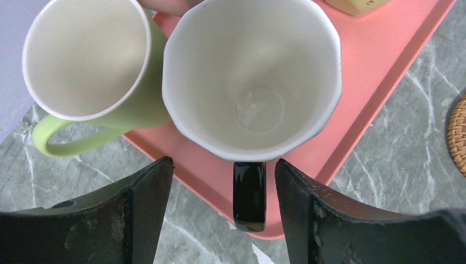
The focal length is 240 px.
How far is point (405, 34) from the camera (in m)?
0.203
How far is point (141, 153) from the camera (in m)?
0.233
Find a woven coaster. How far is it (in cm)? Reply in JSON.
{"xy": [456, 125], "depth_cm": 18.7}
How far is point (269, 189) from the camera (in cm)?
20.9
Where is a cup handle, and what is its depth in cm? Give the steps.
Position in the image: (249, 195)
Endpoints: (233, 197), (265, 197)
Size in the image = 265 - 233 = 32 px
Actual size ~ 1.5 cm
Distance from the camera = focal length * actual size / size in the image = 240 * 1.5 / 32 = 11.2 cm
